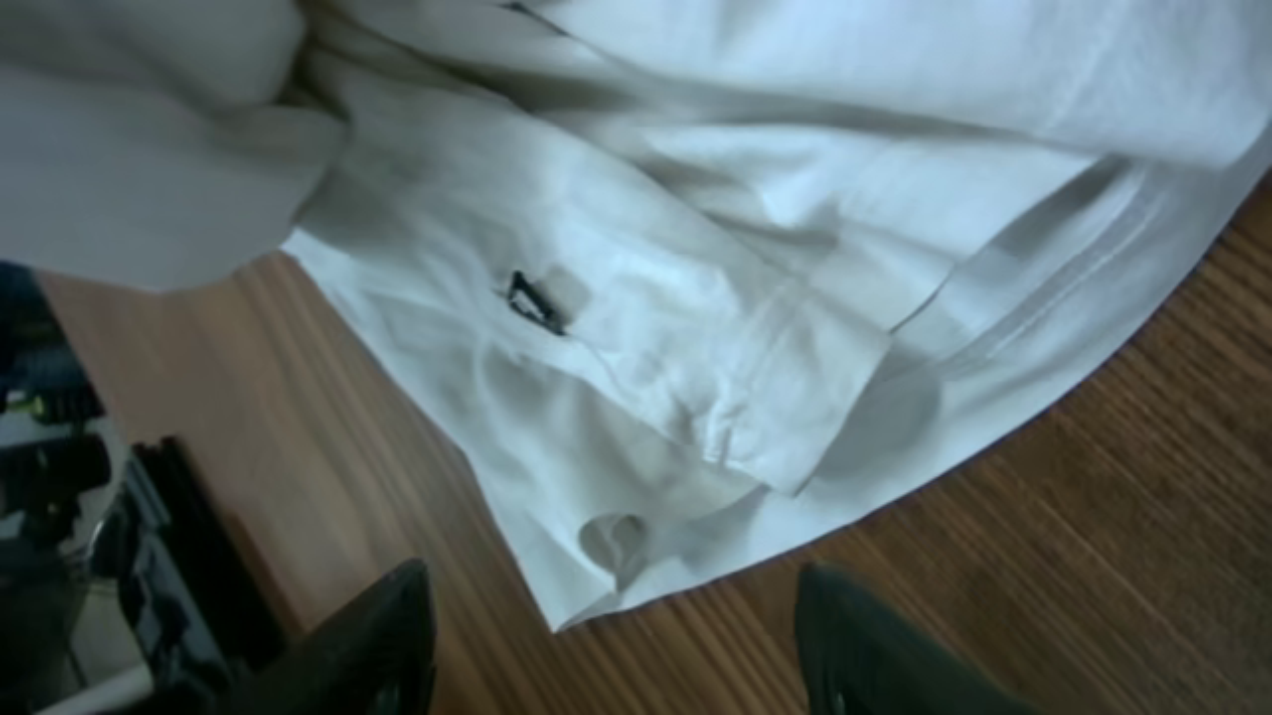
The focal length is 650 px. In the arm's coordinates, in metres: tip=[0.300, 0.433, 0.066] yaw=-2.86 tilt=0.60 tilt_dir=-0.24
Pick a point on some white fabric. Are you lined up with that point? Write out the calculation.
White fabric: pixel (849, 211)
Going straight down, the gripper lands at: (750, 490)
Offset right in the picture ≈ 0.017 m
Offset up in the picture ≈ 0.059 m
Picture right, in the arm's axes = (cos(yaw), sin(yaw)) = (cos(-2.86), sin(-2.86)) = (-0.961, -0.278)
Picture up, in the arm's axes = (-sin(yaw), cos(yaw)) = (0.278, -0.961)
Move = offset right * picture right + offset up * picture up = 0.017 * (-0.961, -0.278) + 0.059 * (0.278, -0.961) = (0.000, -0.061) m
New position = tip + move = (0.300, 0.433) + (0.000, -0.061) = (0.300, 0.372) m
Length of the move = sqrt(0.000^2 + (-0.061)^2) = 0.061 m
Lined up (within 0.02 m)? 0.061 >= 0.02, so no
